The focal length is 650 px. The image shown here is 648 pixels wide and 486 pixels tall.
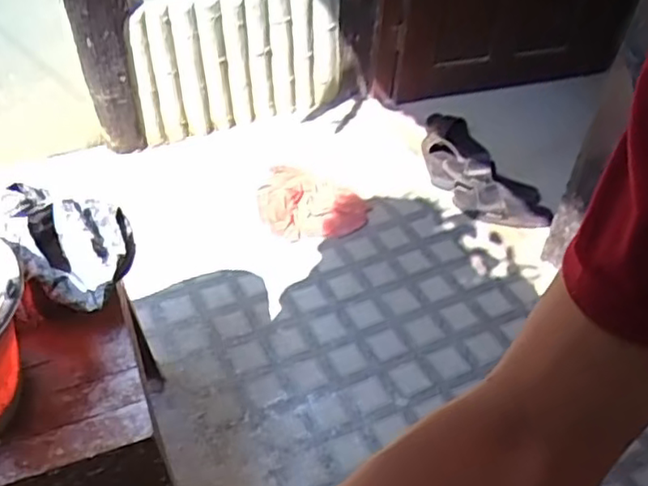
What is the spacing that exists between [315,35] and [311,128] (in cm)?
33.1

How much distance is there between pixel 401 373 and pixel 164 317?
22.44 inches

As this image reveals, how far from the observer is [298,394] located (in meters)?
1.39

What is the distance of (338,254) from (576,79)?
3.370 ft

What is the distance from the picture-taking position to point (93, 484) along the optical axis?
81.6 centimetres

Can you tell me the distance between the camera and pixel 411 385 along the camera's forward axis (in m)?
1.42

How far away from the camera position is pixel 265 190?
70.79 inches

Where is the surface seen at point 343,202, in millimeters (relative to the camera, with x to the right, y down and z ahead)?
(54, -110, 1772)

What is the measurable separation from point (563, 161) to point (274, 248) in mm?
856

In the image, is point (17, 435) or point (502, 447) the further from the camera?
point (17, 435)

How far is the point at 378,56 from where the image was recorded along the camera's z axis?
6.577ft

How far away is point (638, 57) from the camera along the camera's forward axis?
3.988 ft

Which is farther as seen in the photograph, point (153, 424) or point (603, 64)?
point (603, 64)

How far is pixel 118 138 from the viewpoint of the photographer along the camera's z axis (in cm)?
191.5

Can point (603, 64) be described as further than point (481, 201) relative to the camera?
Yes

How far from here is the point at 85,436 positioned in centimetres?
79.2

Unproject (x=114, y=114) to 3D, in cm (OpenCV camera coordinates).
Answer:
(-59.6, -36.6, 181.3)

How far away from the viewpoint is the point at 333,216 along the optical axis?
5.761ft

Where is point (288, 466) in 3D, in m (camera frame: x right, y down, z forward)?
(-0.070, 0.442, 1.275)

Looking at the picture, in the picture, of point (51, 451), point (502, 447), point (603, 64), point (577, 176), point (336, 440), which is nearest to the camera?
point (502, 447)

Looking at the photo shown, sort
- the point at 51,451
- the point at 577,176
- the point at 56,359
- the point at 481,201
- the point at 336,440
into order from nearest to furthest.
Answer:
the point at 51,451 → the point at 56,359 → the point at 336,440 → the point at 577,176 → the point at 481,201

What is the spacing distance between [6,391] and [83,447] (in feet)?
0.38

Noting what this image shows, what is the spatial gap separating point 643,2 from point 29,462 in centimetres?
119.8
